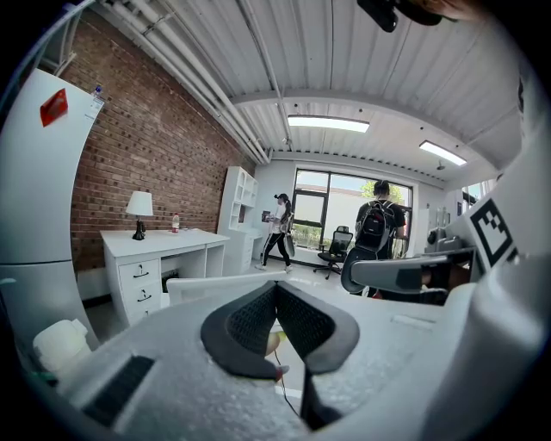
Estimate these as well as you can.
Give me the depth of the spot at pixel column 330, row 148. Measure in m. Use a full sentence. The spot at pixel column 330, row 148 sits 2.83 meters from the camera.
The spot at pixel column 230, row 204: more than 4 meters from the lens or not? no
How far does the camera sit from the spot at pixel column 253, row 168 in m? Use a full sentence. From the viewpoint of this photo, the spot at pixel column 253, row 168 is 3.43 meters away.
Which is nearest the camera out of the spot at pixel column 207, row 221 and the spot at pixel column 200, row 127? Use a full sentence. Of the two, the spot at pixel column 207, row 221 and the spot at pixel column 200, row 127, the one nearest the camera is the spot at pixel column 200, row 127.
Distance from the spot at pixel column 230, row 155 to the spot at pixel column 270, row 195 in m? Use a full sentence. Measured in 3D, the distance from the spot at pixel column 270, row 195 to the spot at pixel column 230, row 155 is 1.46 meters.
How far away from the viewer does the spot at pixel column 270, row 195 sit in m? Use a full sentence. The z-distance from the camera to the spot at pixel column 270, row 195 is 3.43 meters.
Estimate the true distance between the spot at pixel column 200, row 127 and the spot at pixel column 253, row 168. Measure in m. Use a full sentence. The real-world distance between the spot at pixel column 200, row 127 and the spot at pixel column 253, row 168 is approximately 1.97 meters.
